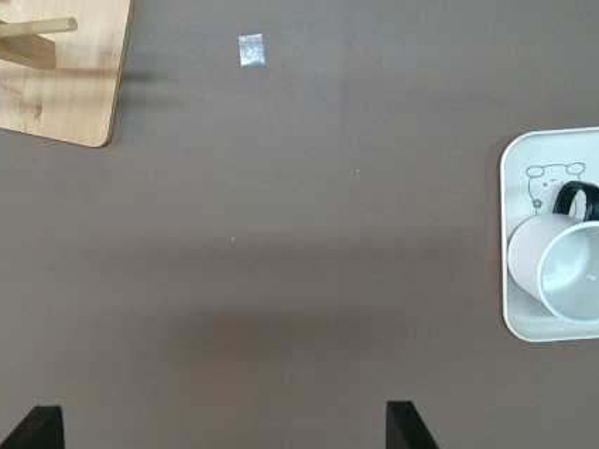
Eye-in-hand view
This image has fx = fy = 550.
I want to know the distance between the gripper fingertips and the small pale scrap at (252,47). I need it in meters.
0.434 metres
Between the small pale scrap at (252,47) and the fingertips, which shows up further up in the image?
the small pale scrap at (252,47)
